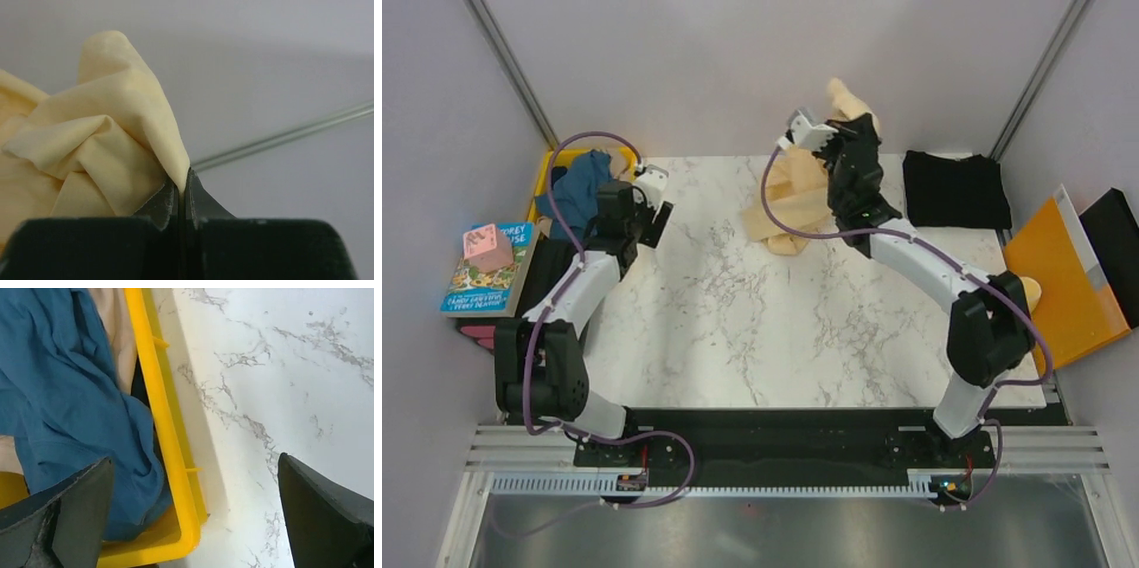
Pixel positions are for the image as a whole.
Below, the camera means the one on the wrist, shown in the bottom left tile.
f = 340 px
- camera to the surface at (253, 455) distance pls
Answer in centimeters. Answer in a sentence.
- Along the camera's viewing axis, the surface at (253, 455) is 29.6 centimeters out.
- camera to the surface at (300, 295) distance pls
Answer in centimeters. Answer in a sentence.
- Along the camera's viewing axis, the surface at (300, 295) is 28.9 centimeters out.
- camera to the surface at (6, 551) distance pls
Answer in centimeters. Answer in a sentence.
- Along the camera's viewing axis, the surface at (6, 551) is 6.9 centimeters out.
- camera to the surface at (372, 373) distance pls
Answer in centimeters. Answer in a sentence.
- Along the camera's viewing axis, the surface at (372, 373) is 25.9 centimeters out.
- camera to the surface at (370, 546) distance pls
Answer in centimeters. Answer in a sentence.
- Along the camera's viewing axis, the surface at (370, 546) is 7.0 centimeters out.
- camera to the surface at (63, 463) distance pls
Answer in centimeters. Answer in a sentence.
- Along the camera's viewing axis, the surface at (63, 463) is 28.8 centimeters out.
